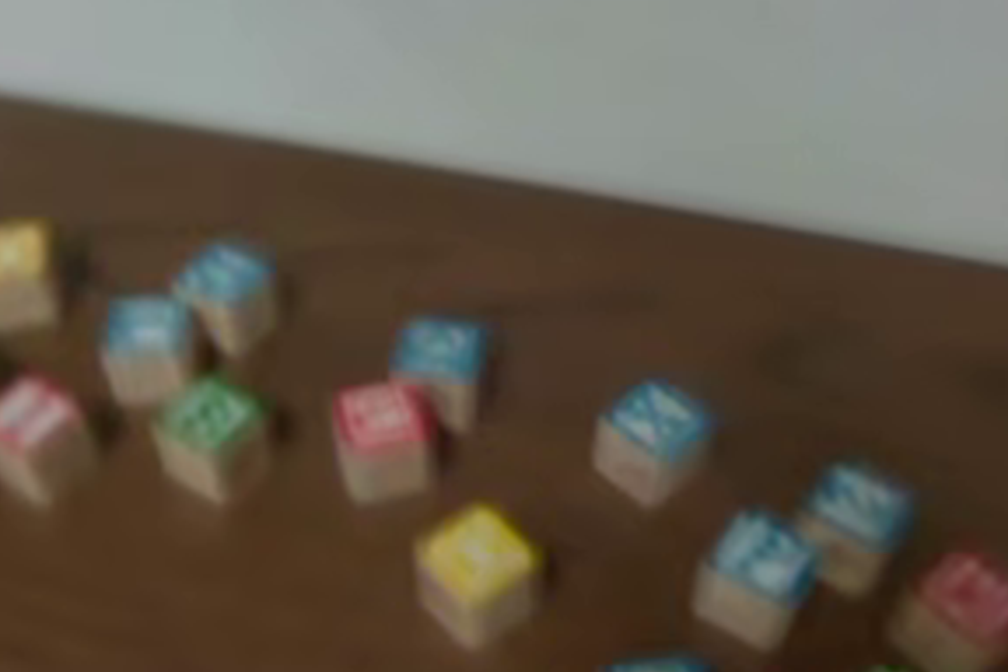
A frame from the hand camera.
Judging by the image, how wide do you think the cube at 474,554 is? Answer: about 45 millimetres
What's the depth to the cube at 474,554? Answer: about 389 millimetres
